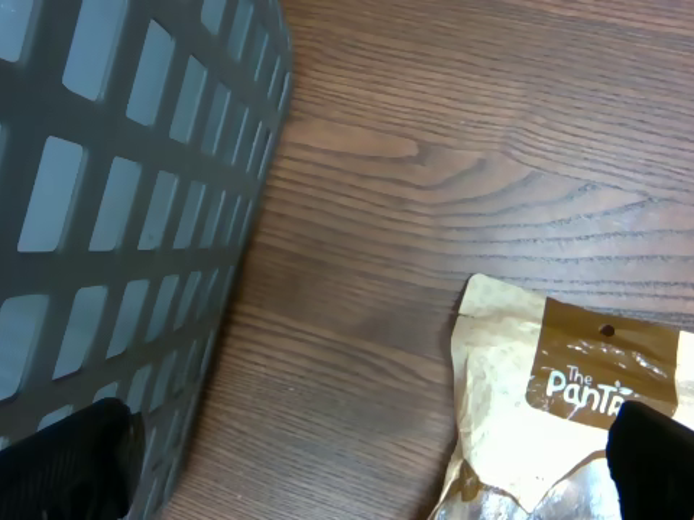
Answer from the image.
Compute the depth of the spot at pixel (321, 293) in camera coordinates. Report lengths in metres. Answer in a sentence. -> The camera sees the spot at pixel (321, 293) at a depth of 0.286 m.
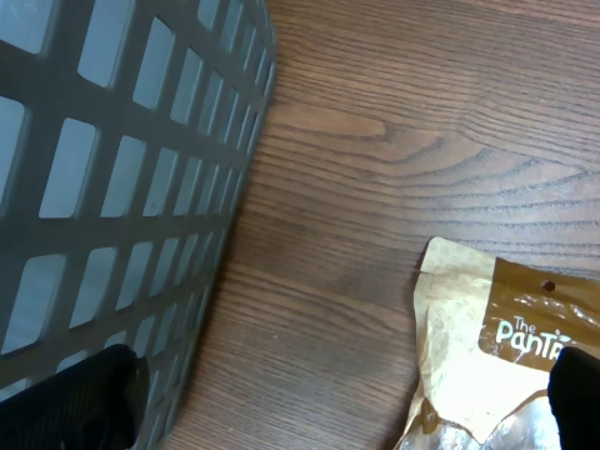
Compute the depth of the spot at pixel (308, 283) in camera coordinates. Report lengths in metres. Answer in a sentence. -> The camera sees the spot at pixel (308, 283) at a depth of 0.286 m.
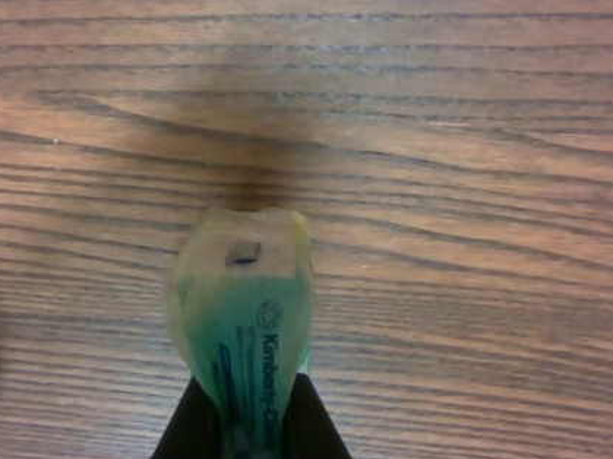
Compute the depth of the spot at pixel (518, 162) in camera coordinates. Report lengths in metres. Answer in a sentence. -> The camera sees the spot at pixel (518, 162) at a depth of 0.157 m.
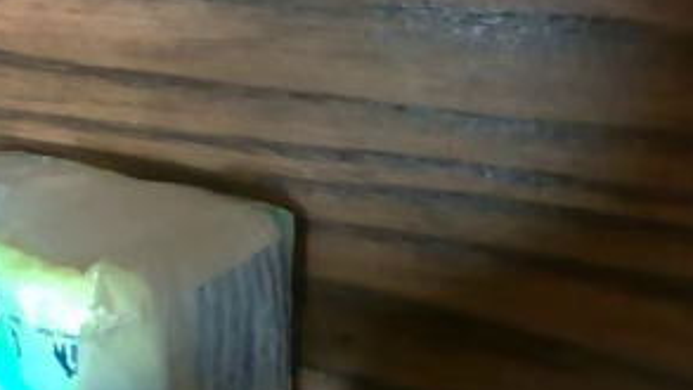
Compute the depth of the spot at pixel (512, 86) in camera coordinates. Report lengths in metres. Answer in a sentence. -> The camera sees the spot at pixel (512, 86) at a depth of 0.074 m.
